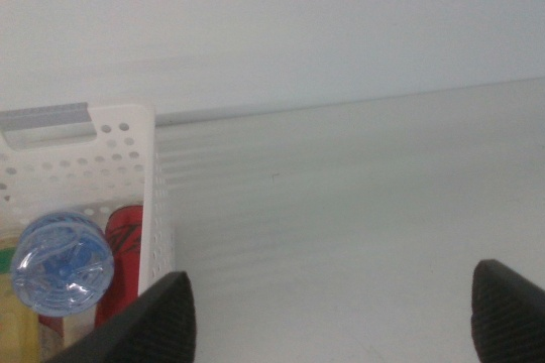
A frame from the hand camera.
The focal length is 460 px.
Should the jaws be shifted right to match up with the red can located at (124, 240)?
No
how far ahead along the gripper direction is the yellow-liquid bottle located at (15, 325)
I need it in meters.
0.165
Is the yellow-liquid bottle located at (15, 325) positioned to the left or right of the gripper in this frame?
left
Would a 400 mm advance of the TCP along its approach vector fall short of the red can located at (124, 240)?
No
